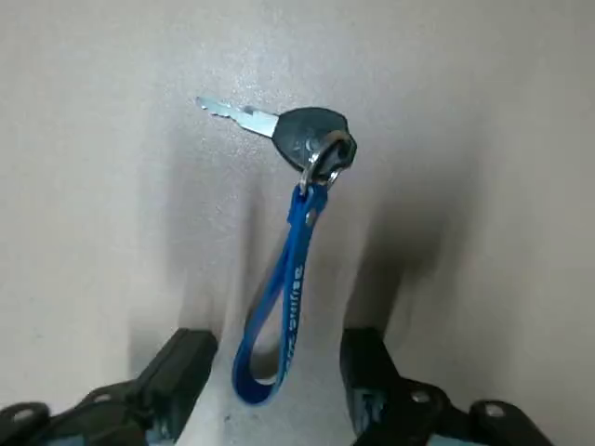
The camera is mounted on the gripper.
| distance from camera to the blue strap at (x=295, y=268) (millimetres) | 142 |
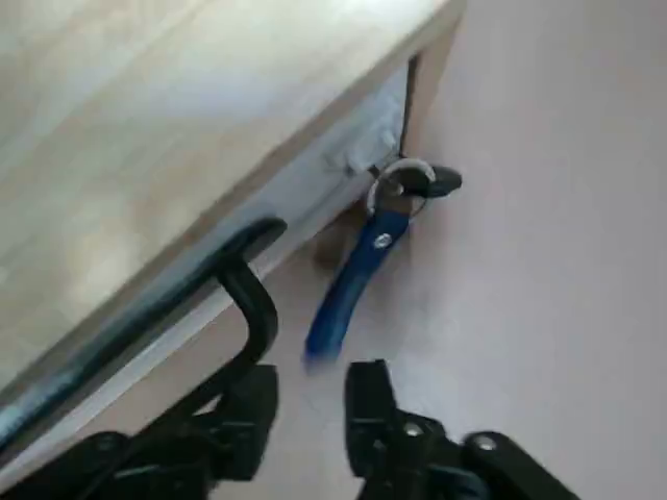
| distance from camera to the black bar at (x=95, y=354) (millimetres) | 129 |
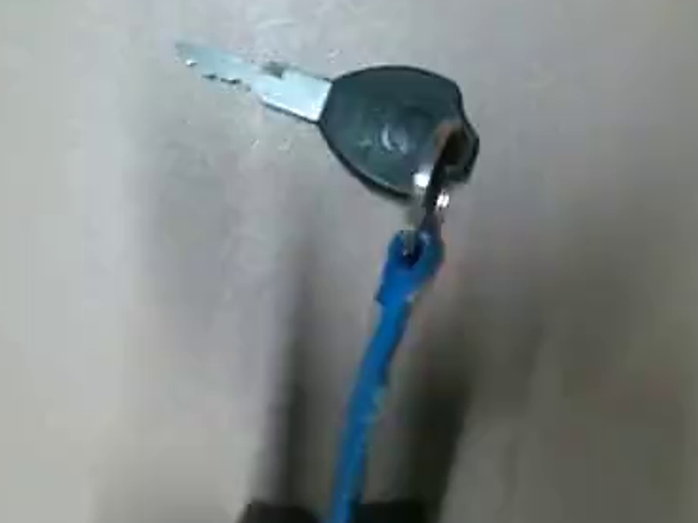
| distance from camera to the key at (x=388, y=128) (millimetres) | 154 |
